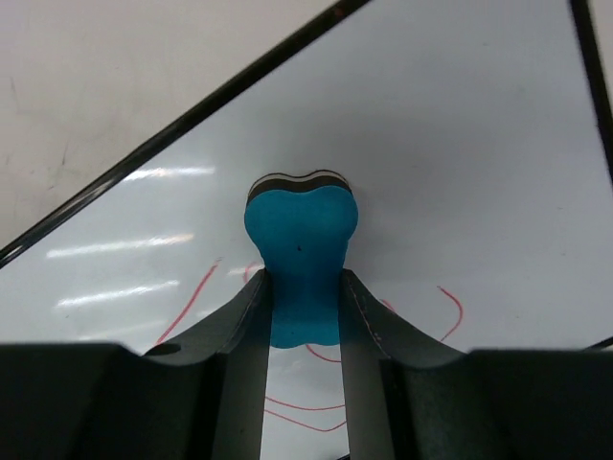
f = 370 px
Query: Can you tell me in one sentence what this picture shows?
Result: A dark gripper is positioned around a blue eraser with a dark underside, above a white board with red marks on it.
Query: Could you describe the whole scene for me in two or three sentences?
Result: Two black gripper fingers reach in from the bottom of the view, on either side of a blue eraser that narrows in the middle. Beneath it is a shiny white board with dark edges, marked with thin red strokes and showing streaks of reflected light. Beyond the board's edge at the upper left is a pale, slightly marked surface.
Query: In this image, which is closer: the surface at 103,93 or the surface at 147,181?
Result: The surface at 147,181.
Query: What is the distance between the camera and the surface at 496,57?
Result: It's about 0.133m away.
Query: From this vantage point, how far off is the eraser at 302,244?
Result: Looks like 0.136m.
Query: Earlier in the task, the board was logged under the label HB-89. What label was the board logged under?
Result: It was HB-89.
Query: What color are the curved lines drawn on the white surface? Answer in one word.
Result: Red
